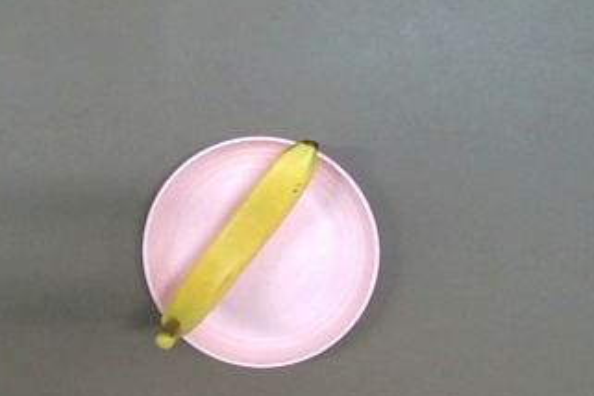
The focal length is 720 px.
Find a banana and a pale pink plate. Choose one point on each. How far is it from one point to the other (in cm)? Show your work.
Banana: at (261, 211), depth ~ 57.4 cm
Pale pink plate: at (302, 293), depth ~ 62.0 cm
Offset in the image plane ~ 7.8 cm
Depth offset = 62.0 - 57.4 = 4.6 cm
Distance = sqrt(offset in the image plane**2 + depth offset**2) = sqrt(7.8**2 + 4.6**2) = 9.1 cm
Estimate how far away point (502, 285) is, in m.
0.609
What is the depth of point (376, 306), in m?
0.622
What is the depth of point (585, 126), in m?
0.580
